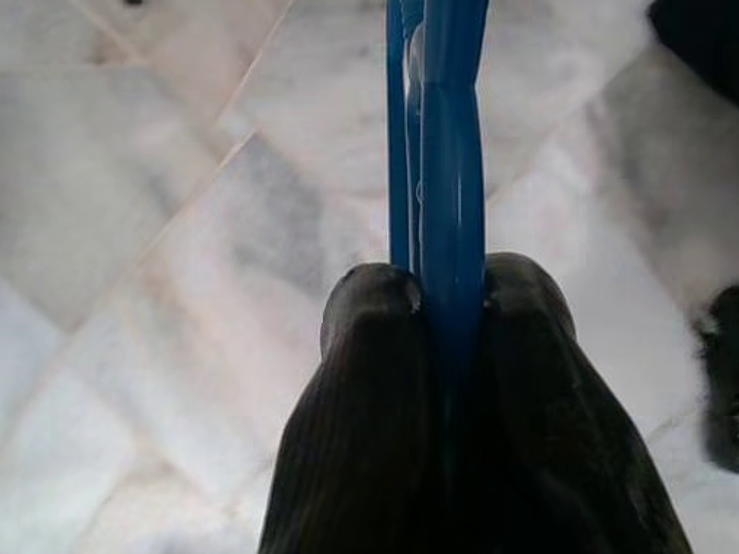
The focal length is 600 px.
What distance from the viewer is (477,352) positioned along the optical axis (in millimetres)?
72

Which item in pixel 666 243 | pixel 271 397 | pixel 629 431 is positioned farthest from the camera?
pixel 271 397

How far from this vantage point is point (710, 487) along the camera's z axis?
1.966ft

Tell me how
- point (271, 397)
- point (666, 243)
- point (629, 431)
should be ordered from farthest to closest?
point (271, 397) > point (666, 243) > point (629, 431)

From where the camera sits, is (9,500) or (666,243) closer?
(666,243)

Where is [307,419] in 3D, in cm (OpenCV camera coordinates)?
(-0.6, 1.5, 6.2)

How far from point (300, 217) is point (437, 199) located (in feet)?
1.886

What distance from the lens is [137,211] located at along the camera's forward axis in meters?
0.671

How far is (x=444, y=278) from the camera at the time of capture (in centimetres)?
7.5

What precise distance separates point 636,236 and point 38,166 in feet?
2.197

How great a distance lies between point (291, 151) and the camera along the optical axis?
2.096 feet

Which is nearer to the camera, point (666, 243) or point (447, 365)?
point (447, 365)

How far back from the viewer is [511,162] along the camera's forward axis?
605 millimetres

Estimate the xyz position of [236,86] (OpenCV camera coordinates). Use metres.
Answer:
(-0.144, -0.208, 0.644)

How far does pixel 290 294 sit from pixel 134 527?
32.3 cm

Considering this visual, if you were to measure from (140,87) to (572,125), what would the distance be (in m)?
0.472

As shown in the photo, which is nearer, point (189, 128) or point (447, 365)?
point (447, 365)

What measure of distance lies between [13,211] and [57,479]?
31.3cm

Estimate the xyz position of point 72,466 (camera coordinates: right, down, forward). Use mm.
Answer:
(-339, 216, 701)

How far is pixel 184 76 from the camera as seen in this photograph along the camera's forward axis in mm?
652

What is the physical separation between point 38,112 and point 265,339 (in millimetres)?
375

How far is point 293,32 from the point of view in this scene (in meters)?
0.632

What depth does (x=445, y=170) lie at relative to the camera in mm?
75
